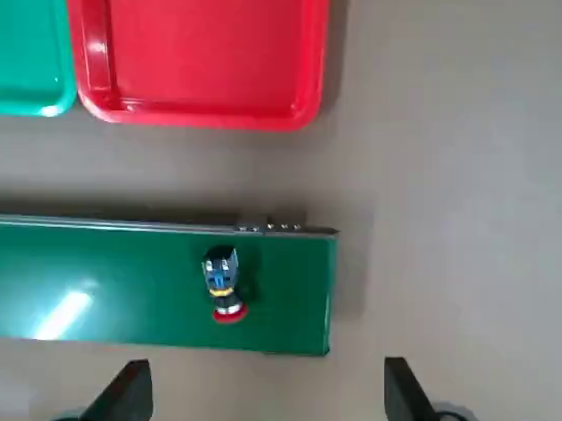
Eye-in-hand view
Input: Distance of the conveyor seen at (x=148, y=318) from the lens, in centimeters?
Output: Looks like 48.0 cm.
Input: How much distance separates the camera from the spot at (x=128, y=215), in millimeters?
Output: The spot at (x=128, y=215) sits about 511 mm away.
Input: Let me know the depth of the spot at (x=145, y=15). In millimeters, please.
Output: 438 mm.
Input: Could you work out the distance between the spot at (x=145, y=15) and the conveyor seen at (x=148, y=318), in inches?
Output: It comes to 13.6 in.
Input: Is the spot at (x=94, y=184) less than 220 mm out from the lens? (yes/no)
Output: no
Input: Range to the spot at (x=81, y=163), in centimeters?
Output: 49.5 cm from the camera.
